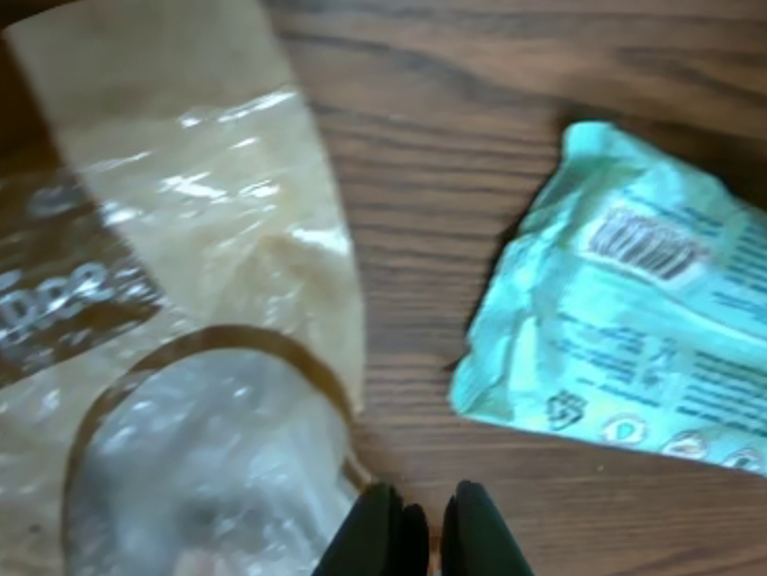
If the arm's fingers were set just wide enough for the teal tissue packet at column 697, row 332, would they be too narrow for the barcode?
no
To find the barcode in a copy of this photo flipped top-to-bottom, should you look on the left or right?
right
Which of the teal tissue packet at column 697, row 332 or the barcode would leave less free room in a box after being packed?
the teal tissue packet
